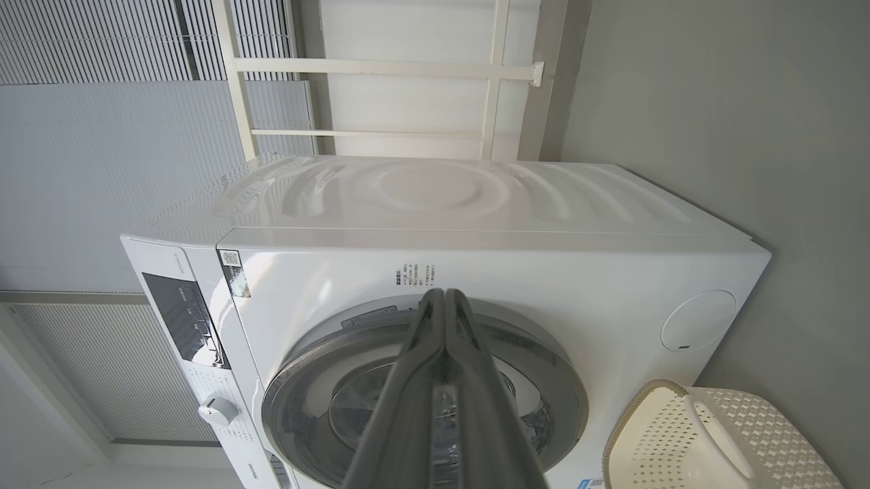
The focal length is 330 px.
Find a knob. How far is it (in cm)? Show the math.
Pixel: (219, 411)
Endpoints: (204, 400), (230, 422)
Size in pixels = √((230 − 204)² + (422 − 400)²) = 34 px
Actual size ≈ 4.4 cm
Depth = focal length × actual size ÷ size in pixels = 330 × 4.4 ÷ 34 = 42.7 cm
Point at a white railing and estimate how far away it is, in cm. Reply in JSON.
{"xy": [493, 72], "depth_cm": 95.6}
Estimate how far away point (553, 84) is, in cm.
94.0
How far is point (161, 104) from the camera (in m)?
0.965
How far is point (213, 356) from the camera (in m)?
0.389
